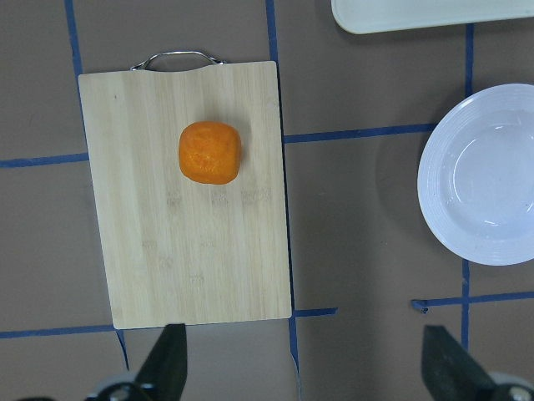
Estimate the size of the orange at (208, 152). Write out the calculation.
Actual size ≈ 6.9 cm
Opposite edges: (207, 183), (211, 121)
Size in pixels = √((211 - 207)² + (183 - 121)²) = 62 px
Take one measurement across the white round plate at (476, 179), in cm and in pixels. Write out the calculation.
Actual size ≈ 20.8 cm
Opposite edges: (475, 93), (475, 261)
Size in pixels = 261 - 93 = 168 px
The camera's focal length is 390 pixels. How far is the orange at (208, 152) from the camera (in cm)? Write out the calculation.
Depth = focal length × actual size / size in pixels = 390 × 6.9 / 62 = 43.4 cm
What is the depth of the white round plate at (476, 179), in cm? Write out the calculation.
Depth = focal length × actual size / size in pixels = 390 × 20.8 / 168 = 48.3 cm
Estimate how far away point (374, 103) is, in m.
0.488
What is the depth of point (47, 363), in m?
0.549
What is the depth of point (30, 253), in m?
0.520
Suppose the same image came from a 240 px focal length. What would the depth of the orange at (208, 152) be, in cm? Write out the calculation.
Depth = focal length × actual size / size in pixels = 240 × 6.9 / 62 = 26.7 cm
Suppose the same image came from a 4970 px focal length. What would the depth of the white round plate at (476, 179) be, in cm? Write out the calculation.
Depth = focal length × actual size / size in pixels = 4970 × 20.8 / 168 = 615.3 cm
